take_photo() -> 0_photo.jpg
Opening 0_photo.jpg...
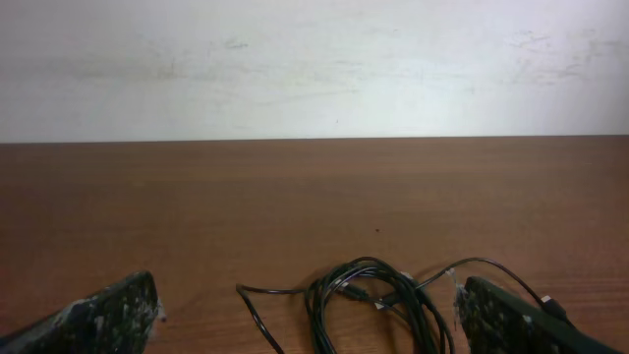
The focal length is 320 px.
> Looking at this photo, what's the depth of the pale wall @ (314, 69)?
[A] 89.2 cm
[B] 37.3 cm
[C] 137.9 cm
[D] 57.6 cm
D
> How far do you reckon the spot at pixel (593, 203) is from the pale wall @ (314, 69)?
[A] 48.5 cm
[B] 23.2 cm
A
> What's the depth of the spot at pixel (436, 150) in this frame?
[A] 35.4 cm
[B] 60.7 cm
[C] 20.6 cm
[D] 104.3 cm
B
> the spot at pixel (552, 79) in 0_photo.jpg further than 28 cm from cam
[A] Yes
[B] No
A
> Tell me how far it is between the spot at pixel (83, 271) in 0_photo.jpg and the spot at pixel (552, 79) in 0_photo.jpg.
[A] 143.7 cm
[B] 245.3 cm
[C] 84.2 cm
C
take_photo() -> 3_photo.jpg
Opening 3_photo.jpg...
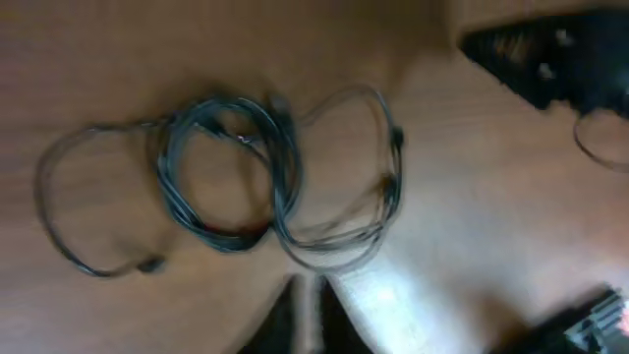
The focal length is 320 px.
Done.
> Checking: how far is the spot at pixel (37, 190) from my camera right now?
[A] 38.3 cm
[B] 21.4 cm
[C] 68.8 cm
B
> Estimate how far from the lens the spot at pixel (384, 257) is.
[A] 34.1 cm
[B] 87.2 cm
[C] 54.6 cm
A
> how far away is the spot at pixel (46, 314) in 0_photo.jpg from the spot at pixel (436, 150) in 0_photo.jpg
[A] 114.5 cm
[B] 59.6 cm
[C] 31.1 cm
B
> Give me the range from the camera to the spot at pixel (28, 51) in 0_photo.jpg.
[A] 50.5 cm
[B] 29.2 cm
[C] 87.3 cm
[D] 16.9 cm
A
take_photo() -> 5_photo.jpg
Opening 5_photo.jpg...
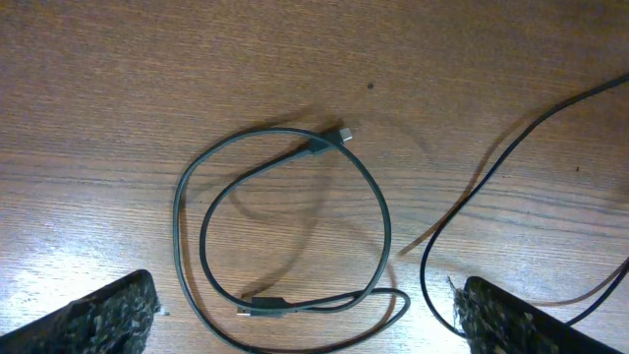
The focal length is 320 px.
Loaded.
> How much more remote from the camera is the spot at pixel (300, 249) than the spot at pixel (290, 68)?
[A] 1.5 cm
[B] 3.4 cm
B
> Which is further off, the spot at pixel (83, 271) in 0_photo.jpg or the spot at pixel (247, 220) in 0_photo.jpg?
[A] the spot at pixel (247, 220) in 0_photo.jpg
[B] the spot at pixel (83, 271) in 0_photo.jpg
A
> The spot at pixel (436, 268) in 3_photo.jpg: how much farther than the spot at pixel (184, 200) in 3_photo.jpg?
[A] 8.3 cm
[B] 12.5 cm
B
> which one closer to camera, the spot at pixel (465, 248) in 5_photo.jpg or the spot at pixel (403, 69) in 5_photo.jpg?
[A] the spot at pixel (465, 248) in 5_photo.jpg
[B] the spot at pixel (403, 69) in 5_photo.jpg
B
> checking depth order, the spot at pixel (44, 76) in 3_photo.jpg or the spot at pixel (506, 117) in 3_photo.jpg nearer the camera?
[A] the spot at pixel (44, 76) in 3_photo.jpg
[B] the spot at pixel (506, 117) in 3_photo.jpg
A
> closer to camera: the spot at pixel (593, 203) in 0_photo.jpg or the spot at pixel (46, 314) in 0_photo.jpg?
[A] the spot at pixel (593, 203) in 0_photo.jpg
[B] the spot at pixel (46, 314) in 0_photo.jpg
B
